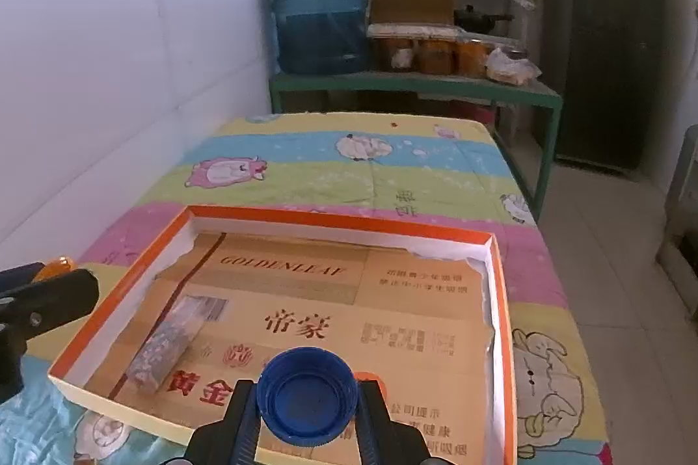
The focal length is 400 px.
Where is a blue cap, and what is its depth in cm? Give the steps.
Pixel: (308, 395)
Edge pixels: (307, 347), (307, 447)
Span in pixels = 447 − 347 = 100 px
Real span ≈ 3.0 cm
Depth = focal length × real span ÷ span in pixels = 400 × 3.0 ÷ 100 = 12.0 cm
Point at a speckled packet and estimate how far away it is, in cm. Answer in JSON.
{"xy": [162, 356], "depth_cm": 26.1}
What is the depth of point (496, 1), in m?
1.596
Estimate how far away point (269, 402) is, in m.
0.114
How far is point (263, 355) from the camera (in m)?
0.276
